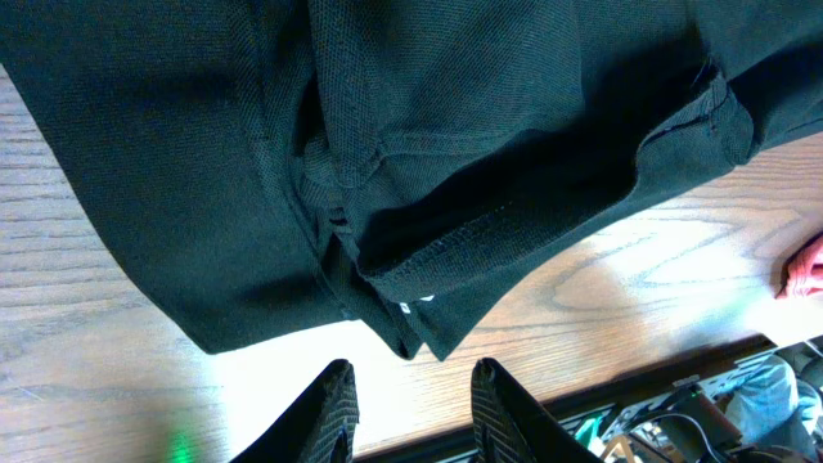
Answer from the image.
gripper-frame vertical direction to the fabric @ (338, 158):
Up
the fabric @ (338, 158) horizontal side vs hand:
Left
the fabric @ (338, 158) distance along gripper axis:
0.062 metres
